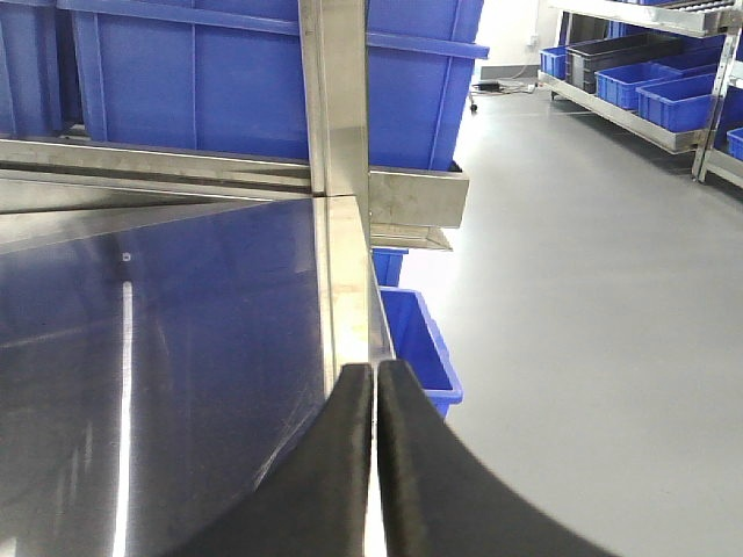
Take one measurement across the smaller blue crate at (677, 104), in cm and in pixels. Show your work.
Real size ~ 37.8 cm
Edge pixels: (638, 111), (711, 100)
Size in pixels = sqrt((711 - 638)**2 + (111 - 100)**2) = 74 px
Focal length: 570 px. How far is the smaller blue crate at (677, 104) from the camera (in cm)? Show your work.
Distance from the camera = focal length * real size / size in pixels = 570 * 37.8 / 74 = 291.2 cm
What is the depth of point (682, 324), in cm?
179.2
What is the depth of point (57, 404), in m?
0.334
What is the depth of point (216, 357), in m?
0.374
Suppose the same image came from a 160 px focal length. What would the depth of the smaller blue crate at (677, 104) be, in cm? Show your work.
Distance from the camera = focal length * real size / size in pixels = 160 * 37.8 / 74 = 81.7 cm
